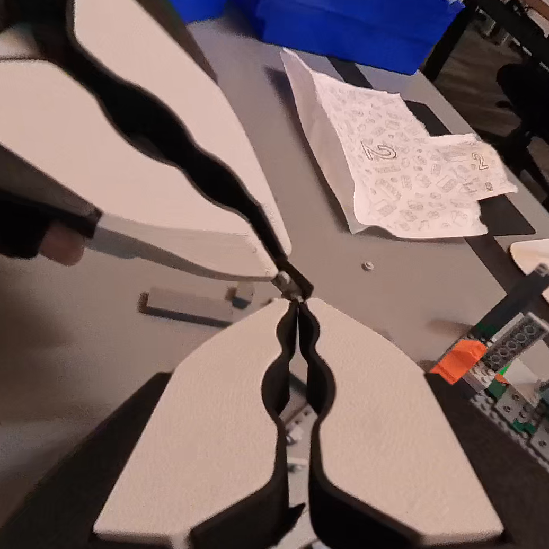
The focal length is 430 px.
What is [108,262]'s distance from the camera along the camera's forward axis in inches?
10.44

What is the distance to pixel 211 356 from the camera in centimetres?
10.0

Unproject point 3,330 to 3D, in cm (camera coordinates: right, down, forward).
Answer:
(-13.1, 3.0, 21.6)

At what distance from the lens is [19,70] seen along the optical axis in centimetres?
11.4

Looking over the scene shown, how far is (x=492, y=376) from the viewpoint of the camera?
10.57 inches

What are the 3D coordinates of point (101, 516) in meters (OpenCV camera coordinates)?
(-0.026, 0.038, 0.063)

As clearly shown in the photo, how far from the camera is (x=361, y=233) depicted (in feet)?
1.228

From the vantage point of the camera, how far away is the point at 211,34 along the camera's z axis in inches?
20.79

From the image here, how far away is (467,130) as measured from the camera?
2.037ft

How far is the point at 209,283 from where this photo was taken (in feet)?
0.919

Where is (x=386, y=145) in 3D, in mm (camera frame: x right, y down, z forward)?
(127, -135, 488)

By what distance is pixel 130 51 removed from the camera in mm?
131
